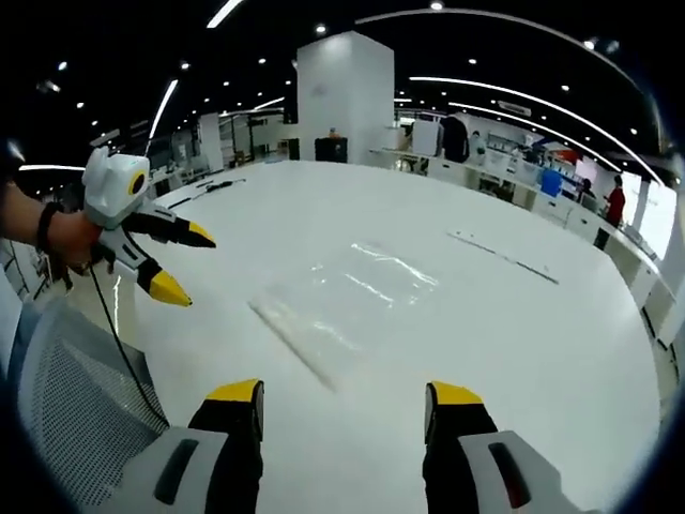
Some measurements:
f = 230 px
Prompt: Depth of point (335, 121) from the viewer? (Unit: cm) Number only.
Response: 223.0

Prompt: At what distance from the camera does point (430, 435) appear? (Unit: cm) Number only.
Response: 6.9

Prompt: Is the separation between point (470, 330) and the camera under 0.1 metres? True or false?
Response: false

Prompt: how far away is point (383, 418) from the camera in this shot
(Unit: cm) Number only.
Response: 16.9

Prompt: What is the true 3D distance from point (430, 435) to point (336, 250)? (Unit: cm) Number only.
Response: 35.6

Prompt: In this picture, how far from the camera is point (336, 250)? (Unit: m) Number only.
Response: 0.405

